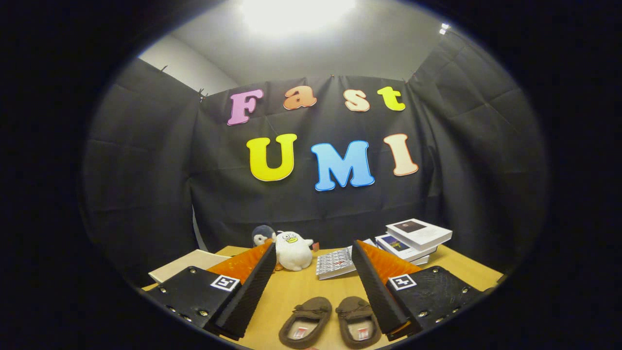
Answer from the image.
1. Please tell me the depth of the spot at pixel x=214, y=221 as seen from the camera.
77.8 centimetres
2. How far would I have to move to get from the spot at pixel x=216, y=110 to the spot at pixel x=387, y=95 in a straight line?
117.7 centimetres
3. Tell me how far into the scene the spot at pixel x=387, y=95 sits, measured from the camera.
86.9 centimetres
